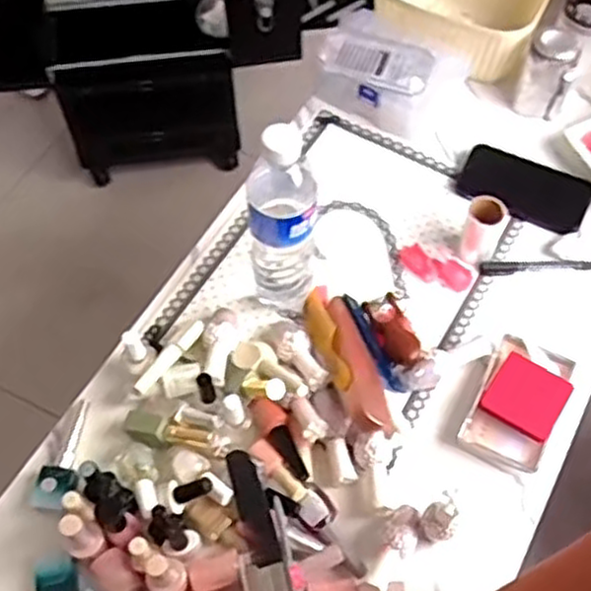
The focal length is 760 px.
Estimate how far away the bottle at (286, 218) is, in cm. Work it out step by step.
Edge pixels: (281, 122), (281, 311)
Real span ≈ 17.8 cm
Span in pixels = 311 - 122 = 189 px
Distance = focal length * real span / span in pixels = 760 * 17.8 / 189 = 71.6 cm
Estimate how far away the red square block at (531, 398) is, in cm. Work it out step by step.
Edge pixels: (490, 375), (560, 415)
Real span ≈ 7.8 cm
Span in pixels = sqrt((560 - 490)^2 + (415 - 375)^2) = 81 px
Distance = focal length * real span / span in pixels = 760 * 7.8 / 81 = 73.2 cm
